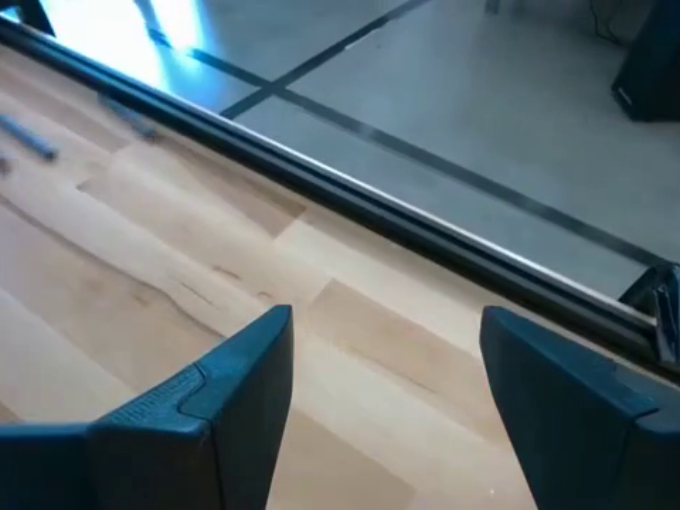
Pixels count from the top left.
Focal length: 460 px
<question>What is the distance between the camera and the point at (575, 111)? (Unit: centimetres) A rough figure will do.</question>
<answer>192 cm or so.</answer>
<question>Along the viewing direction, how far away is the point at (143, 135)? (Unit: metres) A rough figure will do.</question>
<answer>It's roughly 0.41 m from the lens.</answer>
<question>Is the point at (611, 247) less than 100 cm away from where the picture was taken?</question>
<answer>no</answer>
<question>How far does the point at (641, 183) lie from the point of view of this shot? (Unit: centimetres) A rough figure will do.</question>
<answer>About 164 cm.</answer>
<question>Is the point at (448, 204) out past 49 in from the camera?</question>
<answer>yes</answer>
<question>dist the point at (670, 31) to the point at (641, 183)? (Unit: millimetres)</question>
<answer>My estimate is 583 mm.</answer>
